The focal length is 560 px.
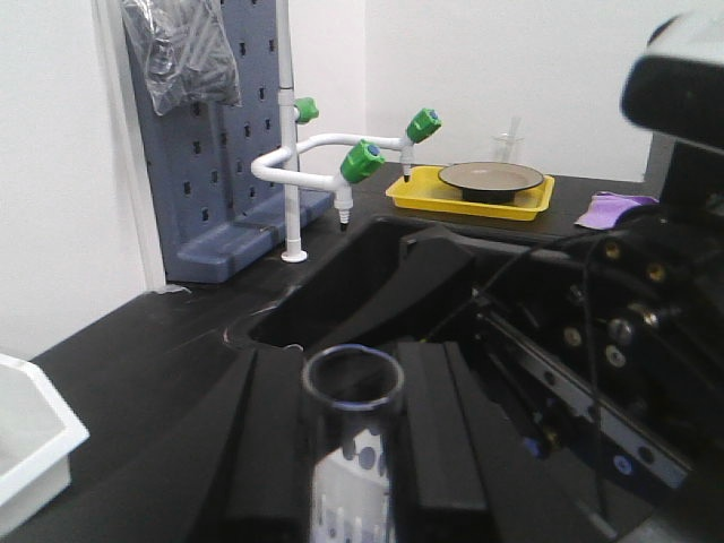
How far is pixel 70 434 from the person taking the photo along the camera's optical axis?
0.475 m

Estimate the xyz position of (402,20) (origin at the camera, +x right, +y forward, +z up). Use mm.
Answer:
(140, 1449, 589)

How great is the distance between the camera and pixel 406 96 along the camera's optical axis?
1.522 m

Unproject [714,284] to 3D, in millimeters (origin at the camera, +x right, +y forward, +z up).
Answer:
(101, 154, -10)

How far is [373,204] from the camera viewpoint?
1.216m

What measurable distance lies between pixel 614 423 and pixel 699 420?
0.025 m

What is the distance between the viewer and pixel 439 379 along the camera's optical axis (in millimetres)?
105

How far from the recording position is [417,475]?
8.2 centimetres

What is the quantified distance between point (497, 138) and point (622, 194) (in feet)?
1.056

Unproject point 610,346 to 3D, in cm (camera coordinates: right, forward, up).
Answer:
(8.3, 17.8, -3.1)

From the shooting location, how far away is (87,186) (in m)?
0.733

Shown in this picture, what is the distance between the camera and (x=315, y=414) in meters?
0.098

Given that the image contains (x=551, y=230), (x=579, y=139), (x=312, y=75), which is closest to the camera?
(x=551, y=230)

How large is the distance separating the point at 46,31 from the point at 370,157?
404 mm

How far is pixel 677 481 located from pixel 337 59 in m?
1.328

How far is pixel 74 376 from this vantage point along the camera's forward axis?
2.163ft

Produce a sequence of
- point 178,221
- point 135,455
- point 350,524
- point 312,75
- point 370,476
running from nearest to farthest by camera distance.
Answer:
point 370,476 < point 350,524 < point 135,455 < point 178,221 < point 312,75

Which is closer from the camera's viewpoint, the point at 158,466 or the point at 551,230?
the point at 158,466

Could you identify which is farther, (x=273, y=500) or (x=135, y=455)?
(x=135, y=455)

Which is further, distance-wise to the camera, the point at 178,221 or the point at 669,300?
the point at 178,221

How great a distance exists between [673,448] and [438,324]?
0.261 feet

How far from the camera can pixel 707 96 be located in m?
0.117
